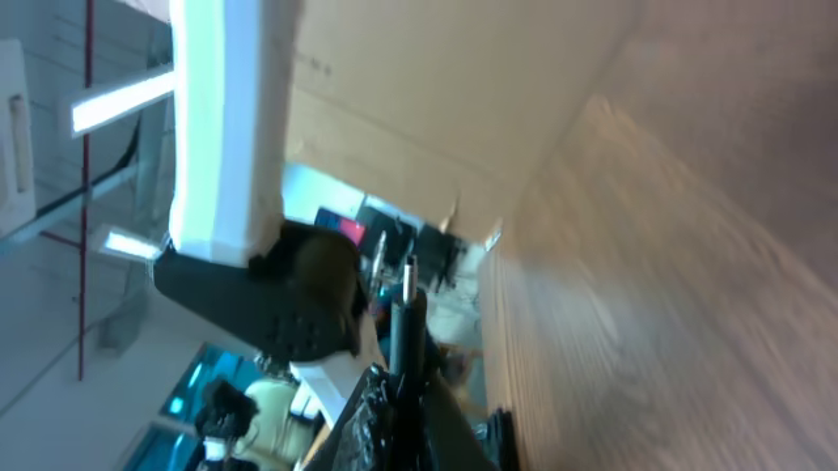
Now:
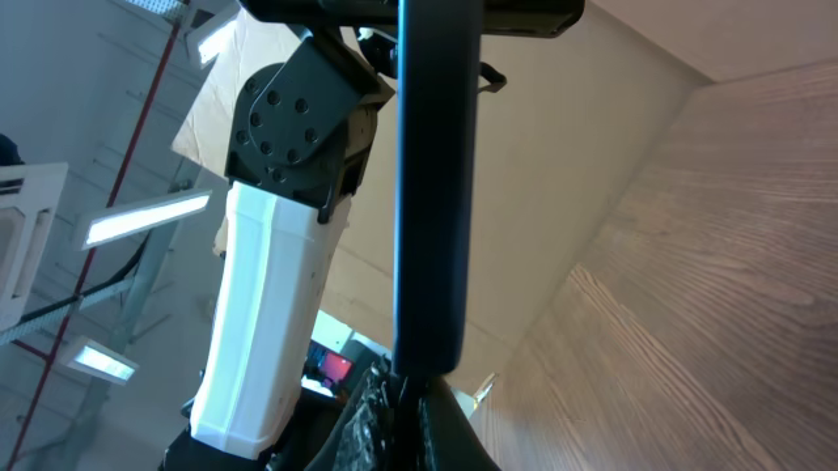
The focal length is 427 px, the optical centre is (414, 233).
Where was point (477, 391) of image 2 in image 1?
[486, 240]
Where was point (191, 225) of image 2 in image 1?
hidden
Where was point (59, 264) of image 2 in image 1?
[58, 156]
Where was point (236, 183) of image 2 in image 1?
moved
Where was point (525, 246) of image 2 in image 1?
[534, 77]
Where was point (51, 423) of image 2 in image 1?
[103, 301]
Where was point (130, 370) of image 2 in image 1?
[158, 251]
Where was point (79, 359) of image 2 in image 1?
[107, 244]
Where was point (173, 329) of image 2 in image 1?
hidden
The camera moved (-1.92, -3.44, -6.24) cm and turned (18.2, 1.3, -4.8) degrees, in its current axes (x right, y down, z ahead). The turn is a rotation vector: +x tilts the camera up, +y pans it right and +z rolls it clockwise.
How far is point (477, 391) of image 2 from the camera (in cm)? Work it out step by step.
In image 1: (486, 240)
Lens distortion: small
Without the rotation = (486, 240) rotated by (-18.2, -1.3, 4.8) degrees = (473, 387)
Disparity in x = 473 - 477 = -4 px, too small to triangulate
Estimated depth ≈ 90.0 cm
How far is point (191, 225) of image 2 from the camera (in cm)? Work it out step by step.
In image 1: hidden, so can't triangulate
Estimated depth ≈ 375.8 cm
